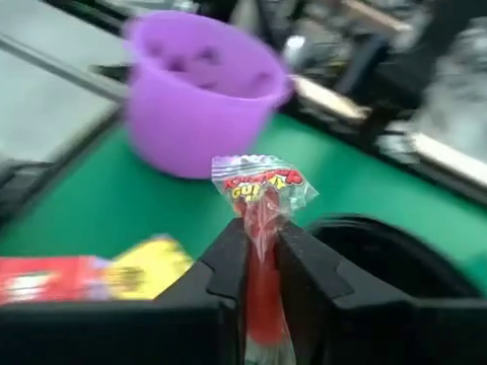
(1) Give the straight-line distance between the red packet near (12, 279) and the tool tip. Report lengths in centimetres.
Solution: 21.0 cm
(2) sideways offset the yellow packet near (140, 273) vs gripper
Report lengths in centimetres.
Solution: left by 8.1 cm
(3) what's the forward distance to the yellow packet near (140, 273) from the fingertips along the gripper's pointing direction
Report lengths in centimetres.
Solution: 13.3 cm
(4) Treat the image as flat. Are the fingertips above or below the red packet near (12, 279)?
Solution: above
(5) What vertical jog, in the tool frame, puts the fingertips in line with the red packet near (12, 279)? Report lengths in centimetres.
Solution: down by 9.2 cm
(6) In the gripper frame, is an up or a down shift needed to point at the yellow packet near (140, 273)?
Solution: down
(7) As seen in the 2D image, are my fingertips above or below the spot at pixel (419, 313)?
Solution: above
